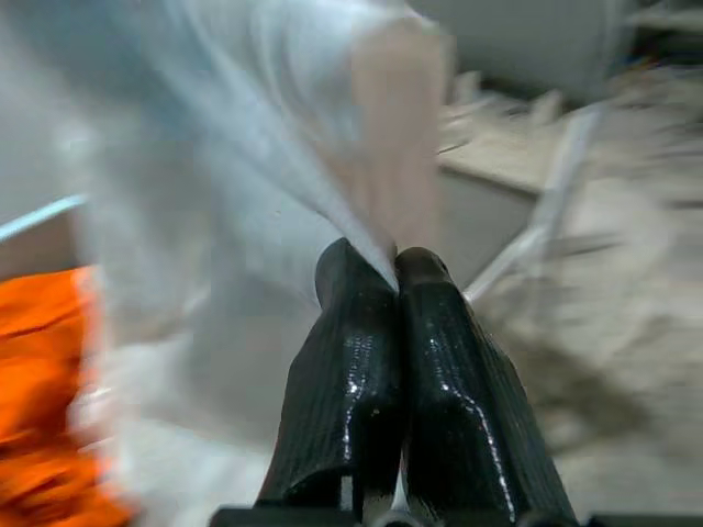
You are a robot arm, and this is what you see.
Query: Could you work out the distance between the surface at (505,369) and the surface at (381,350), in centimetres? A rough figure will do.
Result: 2 centimeters.
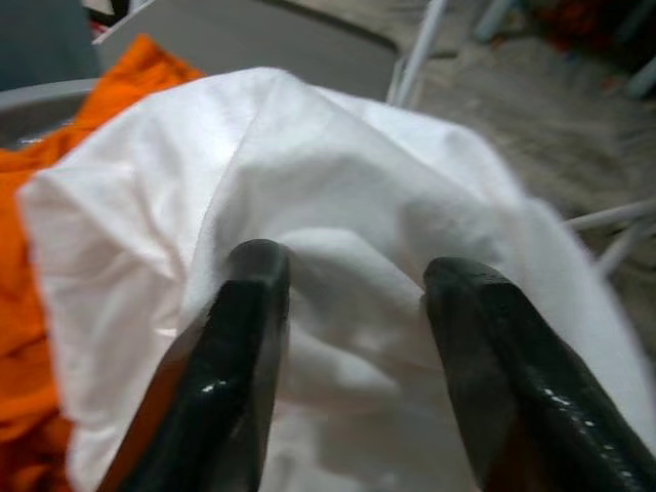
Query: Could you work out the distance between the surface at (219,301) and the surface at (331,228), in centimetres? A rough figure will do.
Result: 4 centimeters.
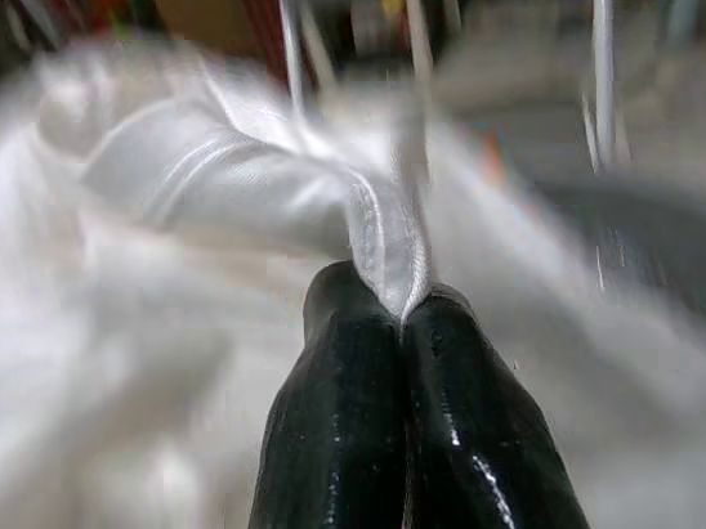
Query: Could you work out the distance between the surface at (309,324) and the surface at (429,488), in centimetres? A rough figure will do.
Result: 3 centimeters.
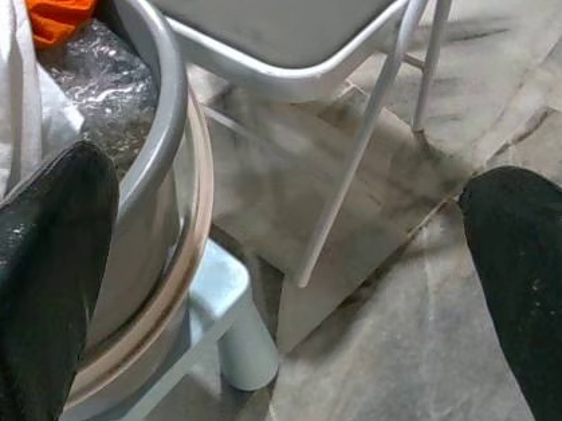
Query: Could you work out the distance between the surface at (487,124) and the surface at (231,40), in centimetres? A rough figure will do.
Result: 67 centimeters.
